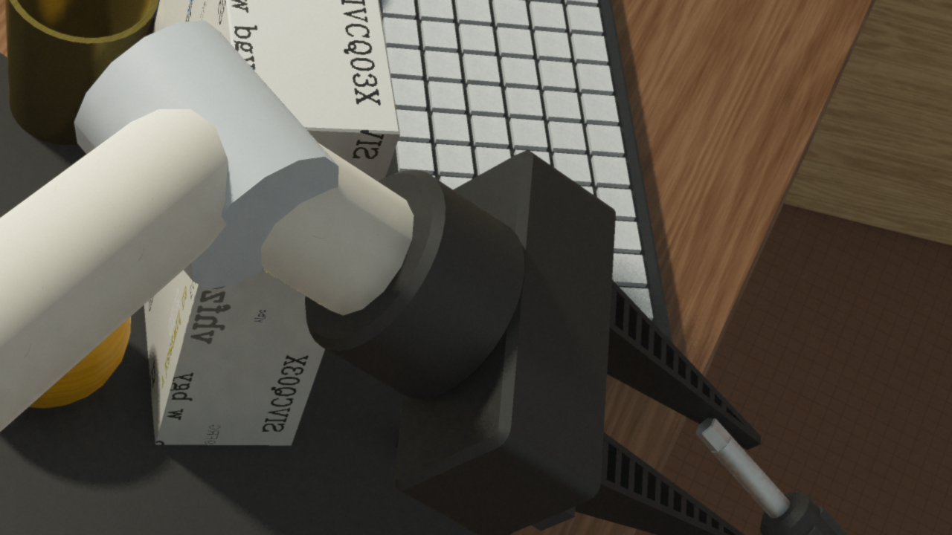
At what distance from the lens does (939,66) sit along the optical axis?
6.922ft

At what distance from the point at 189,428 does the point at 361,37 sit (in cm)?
20.8

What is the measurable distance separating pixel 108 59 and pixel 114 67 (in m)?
0.295

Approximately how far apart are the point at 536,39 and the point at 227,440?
280 millimetres

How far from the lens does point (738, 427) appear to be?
93.2 centimetres

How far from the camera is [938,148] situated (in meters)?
2.191

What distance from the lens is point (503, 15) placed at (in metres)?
1.199

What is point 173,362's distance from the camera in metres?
0.987

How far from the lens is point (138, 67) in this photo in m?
0.765

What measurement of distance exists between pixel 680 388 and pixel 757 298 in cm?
130.1

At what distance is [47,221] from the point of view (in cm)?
67.8

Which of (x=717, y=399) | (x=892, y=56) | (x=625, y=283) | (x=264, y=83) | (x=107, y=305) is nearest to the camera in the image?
(x=107, y=305)

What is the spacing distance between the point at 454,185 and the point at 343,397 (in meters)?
0.123

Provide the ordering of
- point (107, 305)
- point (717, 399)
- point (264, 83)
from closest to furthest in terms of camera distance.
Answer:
point (107, 305)
point (264, 83)
point (717, 399)

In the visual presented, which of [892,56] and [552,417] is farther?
[892,56]

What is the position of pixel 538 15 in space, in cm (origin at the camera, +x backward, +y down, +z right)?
(-120.5, -12.4, 3.0)

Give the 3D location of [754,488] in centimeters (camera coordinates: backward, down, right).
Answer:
(-93.0, 8.4, 10.5)

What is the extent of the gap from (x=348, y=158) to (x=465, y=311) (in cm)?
10.6

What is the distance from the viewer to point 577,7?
1.215m

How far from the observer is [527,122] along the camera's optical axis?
116.2 cm

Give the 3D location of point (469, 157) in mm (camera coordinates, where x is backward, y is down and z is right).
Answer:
(-1141, -51, -3)

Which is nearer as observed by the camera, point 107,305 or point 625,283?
point 107,305

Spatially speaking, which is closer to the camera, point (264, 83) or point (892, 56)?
point (264, 83)
